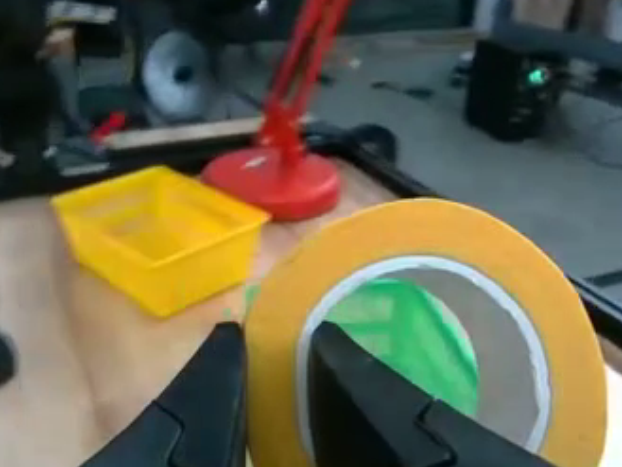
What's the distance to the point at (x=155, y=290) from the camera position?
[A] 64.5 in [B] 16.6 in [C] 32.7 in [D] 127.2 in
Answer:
B
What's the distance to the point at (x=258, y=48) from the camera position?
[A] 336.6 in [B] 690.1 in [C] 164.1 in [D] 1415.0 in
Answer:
C
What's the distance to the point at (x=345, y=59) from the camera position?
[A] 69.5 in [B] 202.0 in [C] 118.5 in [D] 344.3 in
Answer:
B
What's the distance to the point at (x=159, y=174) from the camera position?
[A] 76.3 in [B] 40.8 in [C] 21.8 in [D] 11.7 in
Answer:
C
